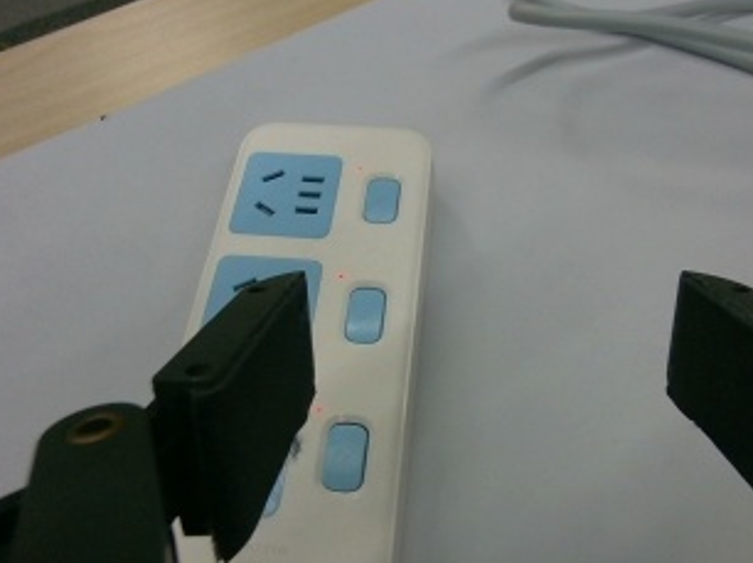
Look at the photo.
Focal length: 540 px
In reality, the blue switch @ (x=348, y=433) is 0.011m wide.
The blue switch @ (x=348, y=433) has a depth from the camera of 0.152m.
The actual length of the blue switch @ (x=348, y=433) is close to 0.018m.
